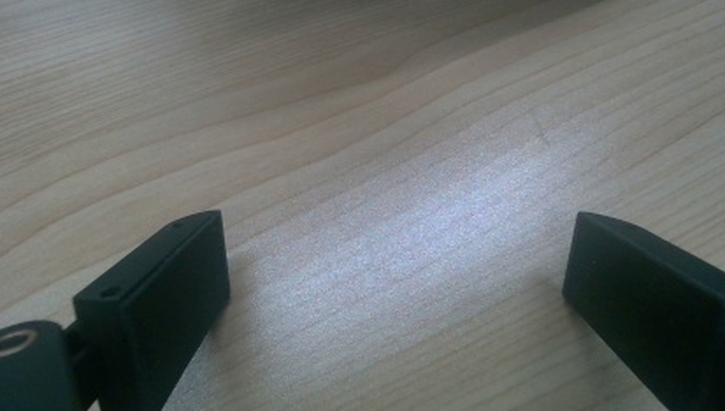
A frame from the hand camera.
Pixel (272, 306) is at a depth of 4.6 in.
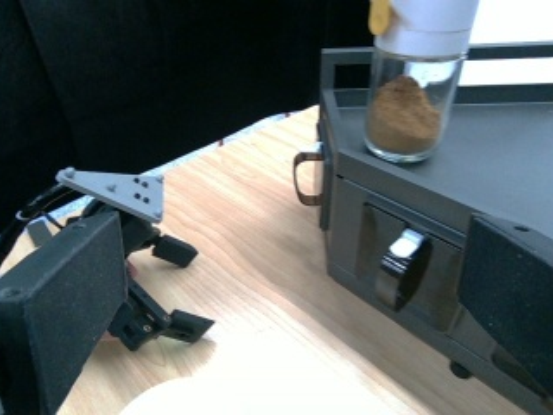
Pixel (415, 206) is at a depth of 8.1 in.
